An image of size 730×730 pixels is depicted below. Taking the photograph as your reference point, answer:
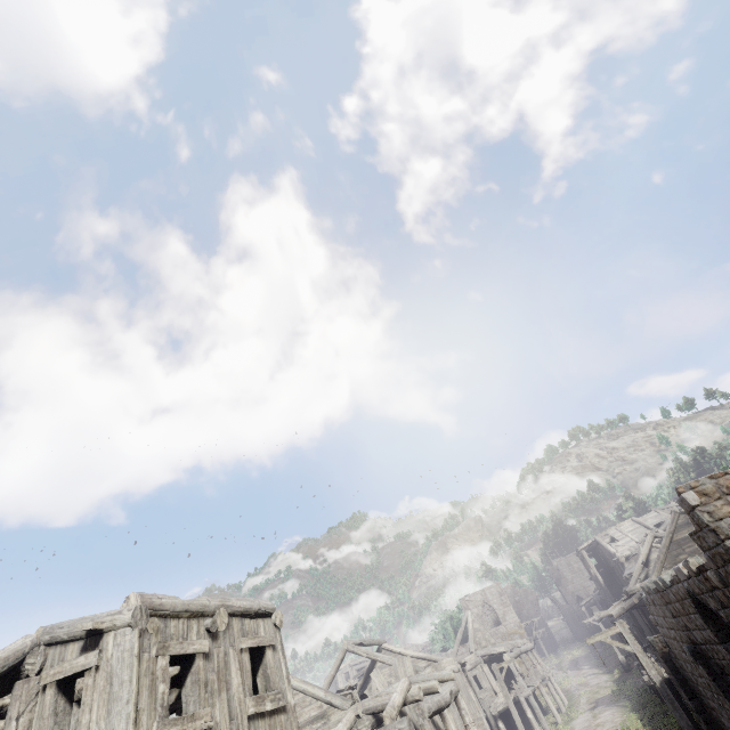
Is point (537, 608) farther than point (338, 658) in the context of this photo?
Yes

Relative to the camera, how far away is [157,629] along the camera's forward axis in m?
7.10

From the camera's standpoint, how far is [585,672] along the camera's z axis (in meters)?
41.7

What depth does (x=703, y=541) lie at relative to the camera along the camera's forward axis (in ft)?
27.8

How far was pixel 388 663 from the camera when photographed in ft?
71.9

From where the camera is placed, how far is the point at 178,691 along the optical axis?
12.2 metres

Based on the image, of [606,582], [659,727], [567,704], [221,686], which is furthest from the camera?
[606,582]

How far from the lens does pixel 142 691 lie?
6.26 metres

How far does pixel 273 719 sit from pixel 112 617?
448 centimetres

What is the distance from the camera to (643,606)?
83.3 feet

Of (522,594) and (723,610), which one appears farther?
(522,594)

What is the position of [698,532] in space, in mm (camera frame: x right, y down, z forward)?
(7755, 3884, 8484)

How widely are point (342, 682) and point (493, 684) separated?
86.0ft

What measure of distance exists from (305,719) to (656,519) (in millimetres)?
41877

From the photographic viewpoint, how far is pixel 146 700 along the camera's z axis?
6250mm

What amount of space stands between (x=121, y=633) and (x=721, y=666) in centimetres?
1749

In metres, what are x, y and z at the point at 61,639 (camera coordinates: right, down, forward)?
(-5.87, 5.29, 7.04)

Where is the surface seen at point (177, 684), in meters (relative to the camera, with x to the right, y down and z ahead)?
(-6.14, 10.47, 11.95)

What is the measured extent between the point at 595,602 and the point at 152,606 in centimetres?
6676

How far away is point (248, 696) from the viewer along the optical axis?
8.01 meters

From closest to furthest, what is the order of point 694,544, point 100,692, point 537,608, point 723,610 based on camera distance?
1. point 100,692
2. point 723,610
3. point 694,544
4. point 537,608

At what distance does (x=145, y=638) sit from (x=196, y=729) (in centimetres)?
187
